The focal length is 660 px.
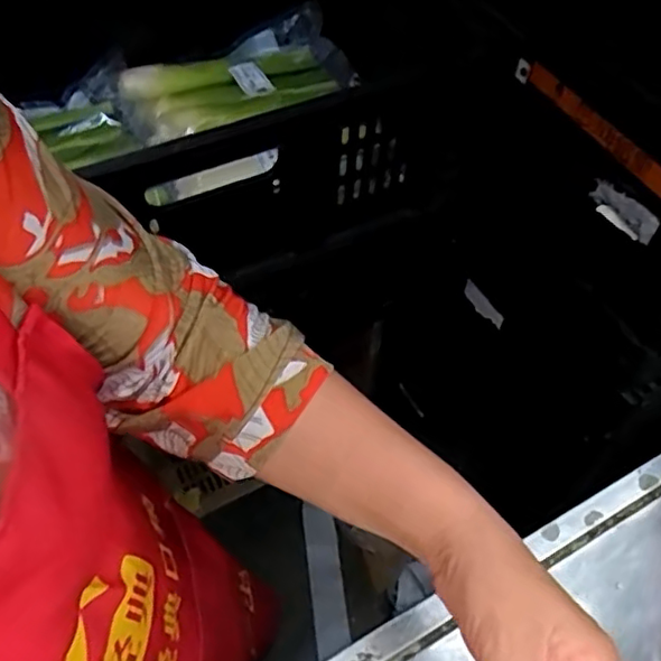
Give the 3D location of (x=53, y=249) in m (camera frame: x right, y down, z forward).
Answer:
(-0.114, -0.033, 0.270)

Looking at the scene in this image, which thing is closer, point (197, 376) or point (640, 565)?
point (197, 376)

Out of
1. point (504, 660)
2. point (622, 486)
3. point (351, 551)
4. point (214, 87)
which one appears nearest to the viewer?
point (504, 660)

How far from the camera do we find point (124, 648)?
0.35 m

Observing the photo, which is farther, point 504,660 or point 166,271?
point 166,271

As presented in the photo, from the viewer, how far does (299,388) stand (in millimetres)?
348

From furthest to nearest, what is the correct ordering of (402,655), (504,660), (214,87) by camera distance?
(214,87)
(402,655)
(504,660)

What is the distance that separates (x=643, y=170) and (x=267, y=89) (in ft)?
1.59

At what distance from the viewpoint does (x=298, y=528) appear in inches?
49.58

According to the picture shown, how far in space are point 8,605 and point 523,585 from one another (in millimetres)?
211

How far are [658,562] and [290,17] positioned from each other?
74.6 centimetres

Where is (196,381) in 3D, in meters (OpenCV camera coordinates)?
(-0.070, 0.027, 0.347)

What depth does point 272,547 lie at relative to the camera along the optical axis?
4.121 feet

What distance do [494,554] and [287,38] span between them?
2.568ft

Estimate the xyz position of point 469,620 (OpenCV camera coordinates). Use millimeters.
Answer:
(63, 130, 297)

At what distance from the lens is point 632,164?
0.55 m

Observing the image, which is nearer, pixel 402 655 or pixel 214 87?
pixel 402 655

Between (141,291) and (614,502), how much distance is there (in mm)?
380

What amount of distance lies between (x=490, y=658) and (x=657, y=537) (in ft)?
0.96

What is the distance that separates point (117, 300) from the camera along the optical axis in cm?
30.6

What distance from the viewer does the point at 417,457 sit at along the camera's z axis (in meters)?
0.34

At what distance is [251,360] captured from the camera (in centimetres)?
34.6

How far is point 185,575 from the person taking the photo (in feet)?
1.48
